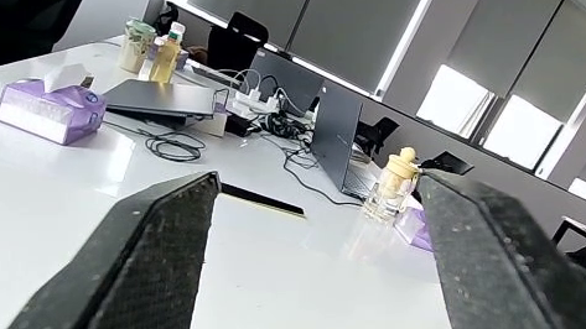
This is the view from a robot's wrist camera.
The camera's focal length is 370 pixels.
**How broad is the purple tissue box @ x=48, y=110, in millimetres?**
About 75 mm, judging by the image.

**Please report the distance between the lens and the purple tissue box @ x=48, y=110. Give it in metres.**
Somewhere near 0.537 m.

